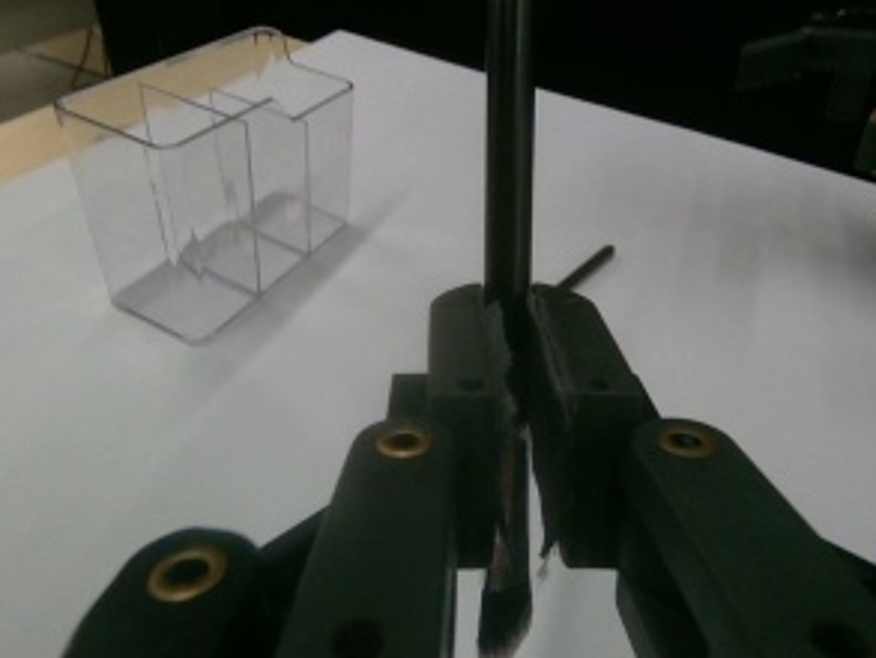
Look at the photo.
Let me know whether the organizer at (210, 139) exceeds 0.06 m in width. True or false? true
